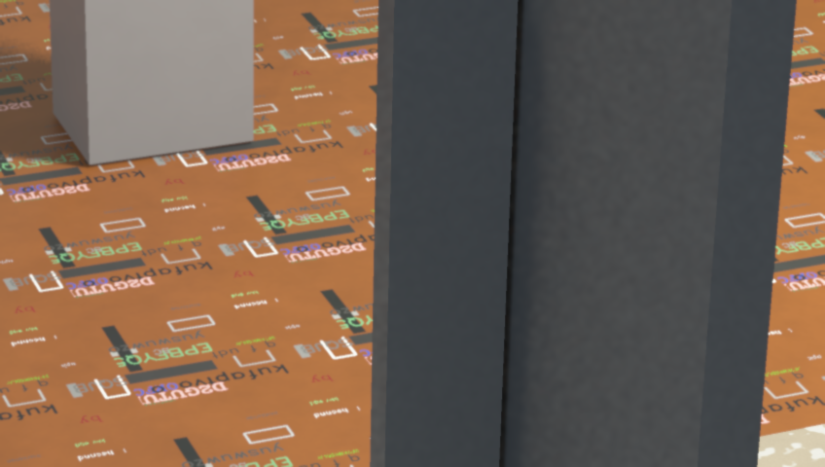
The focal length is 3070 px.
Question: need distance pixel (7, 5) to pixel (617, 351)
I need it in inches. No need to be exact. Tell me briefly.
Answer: 121 in

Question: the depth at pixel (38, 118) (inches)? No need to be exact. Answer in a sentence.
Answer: The camera is 127 in from pixel (38, 118).

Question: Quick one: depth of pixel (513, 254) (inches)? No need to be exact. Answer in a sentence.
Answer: Pixel (513, 254) sits about 26 in away.

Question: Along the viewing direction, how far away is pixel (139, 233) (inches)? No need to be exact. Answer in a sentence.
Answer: Pixel (139, 233) sits about 118 in away.

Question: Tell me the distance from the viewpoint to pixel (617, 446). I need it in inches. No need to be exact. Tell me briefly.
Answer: 19 in.

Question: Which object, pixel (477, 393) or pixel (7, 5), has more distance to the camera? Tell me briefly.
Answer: Farther: pixel (7, 5)

